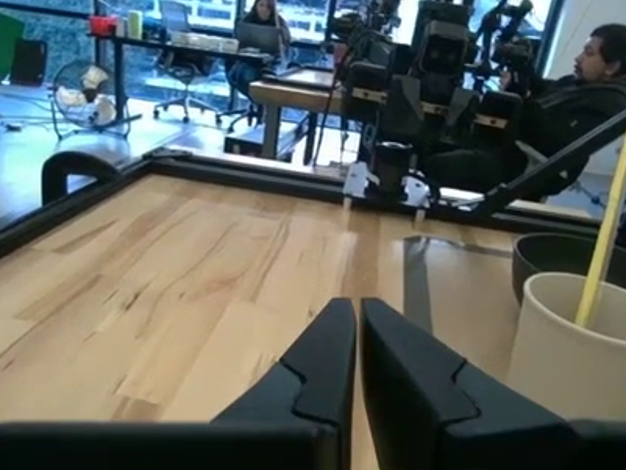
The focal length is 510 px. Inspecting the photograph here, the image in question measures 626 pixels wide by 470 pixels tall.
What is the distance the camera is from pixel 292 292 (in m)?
0.502

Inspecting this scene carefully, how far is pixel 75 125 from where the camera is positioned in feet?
14.066

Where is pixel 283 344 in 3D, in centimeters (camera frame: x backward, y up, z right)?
(-42.0, -9.1, -2.5)

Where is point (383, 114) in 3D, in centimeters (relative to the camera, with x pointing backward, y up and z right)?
(-58.2, 13.8, 8.1)

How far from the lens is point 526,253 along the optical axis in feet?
1.693

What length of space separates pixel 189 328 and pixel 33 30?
4.831m

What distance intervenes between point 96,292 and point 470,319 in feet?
1.164

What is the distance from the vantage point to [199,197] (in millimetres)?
725

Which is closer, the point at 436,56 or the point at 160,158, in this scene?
the point at 436,56

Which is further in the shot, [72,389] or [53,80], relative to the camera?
[53,80]

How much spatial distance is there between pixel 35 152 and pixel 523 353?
4121 millimetres

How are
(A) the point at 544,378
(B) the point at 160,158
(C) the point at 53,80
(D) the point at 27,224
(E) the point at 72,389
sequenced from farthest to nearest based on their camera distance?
(C) the point at 53,80
(B) the point at 160,158
(D) the point at 27,224
(E) the point at 72,389
(A) the point at 544,378

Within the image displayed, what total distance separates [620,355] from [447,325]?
21.0cm

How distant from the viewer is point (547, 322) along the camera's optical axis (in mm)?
292

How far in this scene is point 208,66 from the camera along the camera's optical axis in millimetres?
4012

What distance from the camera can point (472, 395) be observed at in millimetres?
65

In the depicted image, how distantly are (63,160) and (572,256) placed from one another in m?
0.642

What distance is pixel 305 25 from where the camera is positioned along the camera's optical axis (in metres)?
3.875

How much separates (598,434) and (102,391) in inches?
14.09

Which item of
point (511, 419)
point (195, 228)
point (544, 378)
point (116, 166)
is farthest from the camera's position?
point (116, 166)

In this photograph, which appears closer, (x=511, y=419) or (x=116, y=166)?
(x=511, y=419)

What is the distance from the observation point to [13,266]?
47.7cm

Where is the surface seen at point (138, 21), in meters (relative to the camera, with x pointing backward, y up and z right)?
(-4.029, 1.713, -1.401)
